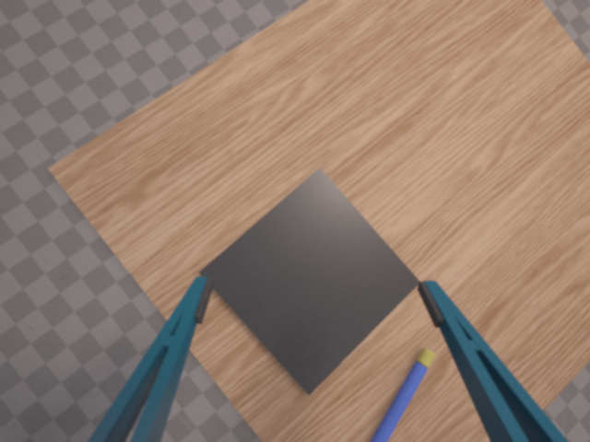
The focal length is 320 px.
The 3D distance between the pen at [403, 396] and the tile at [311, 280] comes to 3.5 in.
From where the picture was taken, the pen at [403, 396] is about 7.7 in away.
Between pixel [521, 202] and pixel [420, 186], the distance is 3.0 in.
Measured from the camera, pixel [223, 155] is 7.9 in away.
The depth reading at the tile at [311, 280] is 7.7 in.
